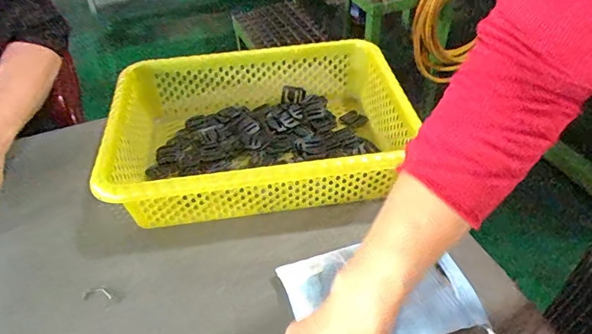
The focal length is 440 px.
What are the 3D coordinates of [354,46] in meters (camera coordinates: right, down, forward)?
(0.083, -0.171, 0.622)

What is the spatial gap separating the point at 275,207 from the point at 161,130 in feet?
0.746

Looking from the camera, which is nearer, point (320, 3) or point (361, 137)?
point (361, 137)

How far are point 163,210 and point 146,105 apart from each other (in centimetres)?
19.6

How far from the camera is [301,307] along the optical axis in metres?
0.392

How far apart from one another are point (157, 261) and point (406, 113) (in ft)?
1.075

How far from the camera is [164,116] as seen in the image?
627 millimetres

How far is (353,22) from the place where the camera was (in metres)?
2.236

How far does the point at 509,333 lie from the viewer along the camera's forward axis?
1.305 ft

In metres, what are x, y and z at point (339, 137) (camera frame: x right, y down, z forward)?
(0.059, -0.040, 0.593)

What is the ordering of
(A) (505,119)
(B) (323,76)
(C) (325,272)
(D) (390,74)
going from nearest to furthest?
(A) (505,119) → (C) (325,272) → (D) (390,74) → (B) (323,76)

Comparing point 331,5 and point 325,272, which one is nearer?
point 325,272

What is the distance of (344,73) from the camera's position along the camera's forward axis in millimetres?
649

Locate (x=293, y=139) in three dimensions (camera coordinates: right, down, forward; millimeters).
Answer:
(-4, -38, 590)

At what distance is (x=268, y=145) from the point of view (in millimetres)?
584

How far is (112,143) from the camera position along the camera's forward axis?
0.467 metres

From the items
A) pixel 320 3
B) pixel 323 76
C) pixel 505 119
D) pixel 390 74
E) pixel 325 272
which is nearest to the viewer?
pixel 505 119

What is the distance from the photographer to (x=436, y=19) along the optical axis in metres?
1.277

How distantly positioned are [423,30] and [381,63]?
774 millimetres

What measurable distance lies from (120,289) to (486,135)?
1.233 ft

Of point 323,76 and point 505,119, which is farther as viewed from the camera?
point 323,76

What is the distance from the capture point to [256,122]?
61.4cm

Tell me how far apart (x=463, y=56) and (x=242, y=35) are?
0.881 metres
